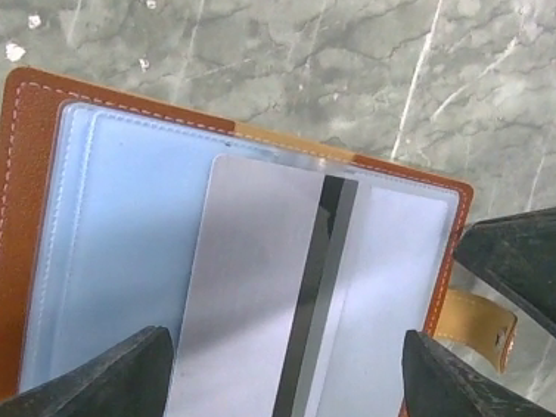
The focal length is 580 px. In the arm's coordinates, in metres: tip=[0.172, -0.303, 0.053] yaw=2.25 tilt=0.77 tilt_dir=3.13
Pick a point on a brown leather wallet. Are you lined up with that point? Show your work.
Brown leather wallet: at (39, 97)
Spot straight below the gripper: (255, 307)
Error right in the picture ≈ -0.052 m
Error up in the picture ≈ 0.061 m
Picture right, in the arm's axes = (cos(yaw), sin(yaw)) = (cos(2.25), sin(2.25)) = (-0.628, 0.778)
Picture up, in the arm's axes = (-sin(yaw), cos(yaw)) = (-0.778, -0.628)
Move = error right · picture right + error up · picture up = -0.052 · (-0.628, 0.778) + 0.061 · (-0.778, -0.628) = (-0.015, -0.079) m
Goal = tip + move = (0.172, -0.303) + (-0.015, -0.079) = (0.157, -0.382) m
Distance to move = √((-0.015)² + (-0.079)²) = 0.080 m
Lined up (within 0.02 m)? 0.080 ≥ 0.02, so no
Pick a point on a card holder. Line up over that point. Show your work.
Card holder: at (108, 183)
Spot straight below the gripper: (255, 307)
Error right in the picture ≈ -0.039 m
Error up in the picture ≈ 0.041 m
Picture right, in the arm's axes = (cos(yaw), sin(yaw)) = (cos(2.25), sin(2.25)) = (-0.628, 0.778)
Picture up, in the arm's axes = (-sin(yaw), cos(yaw)) = (-0.778, -0.628)
Move = error right · picture right + error up · picture up = -0.039 · (-0.628, 0.778) + 0.041 · (-0.778, -0.628) = (-0.007, -0.056) m
Goal = tip + move = (0.172, -0.303) + (-0.007, -0.056) = (0.165, -0.359) m
Distance to move = √((-0.007)² + (-0.056)²) = 0.056 m
Lined up before moving (within 0.02 m)? 0.056 ≥ 0.02, so no
